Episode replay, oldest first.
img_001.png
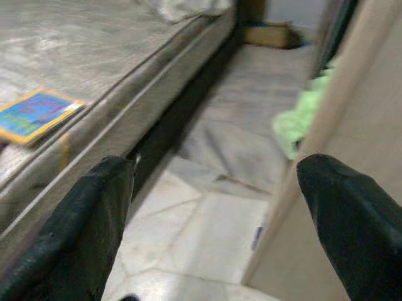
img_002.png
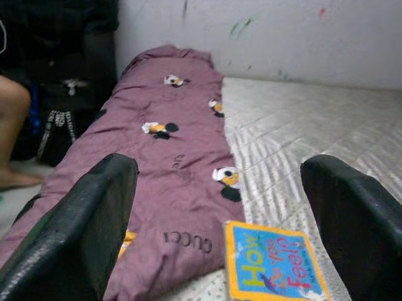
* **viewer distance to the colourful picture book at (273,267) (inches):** 17
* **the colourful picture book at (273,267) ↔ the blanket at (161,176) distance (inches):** 12
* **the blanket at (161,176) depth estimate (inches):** 24
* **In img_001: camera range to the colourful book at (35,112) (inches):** 23
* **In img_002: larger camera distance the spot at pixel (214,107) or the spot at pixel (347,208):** spot at pixel (214,107)
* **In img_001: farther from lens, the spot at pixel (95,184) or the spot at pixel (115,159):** spot at pixel (115,159)
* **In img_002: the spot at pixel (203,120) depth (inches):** 36
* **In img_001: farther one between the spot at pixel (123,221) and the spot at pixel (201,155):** spot at pixel (201,155)
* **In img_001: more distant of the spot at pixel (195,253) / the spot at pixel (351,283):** spot at pixel (195,253)
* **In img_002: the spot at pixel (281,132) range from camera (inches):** 36
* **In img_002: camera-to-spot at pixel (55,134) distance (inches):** 46
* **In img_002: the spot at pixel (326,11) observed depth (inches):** 52
